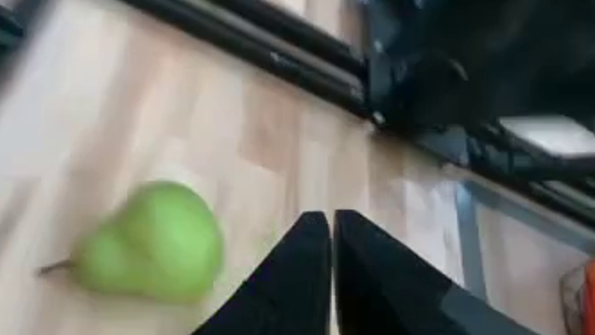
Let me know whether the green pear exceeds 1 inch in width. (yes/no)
yes
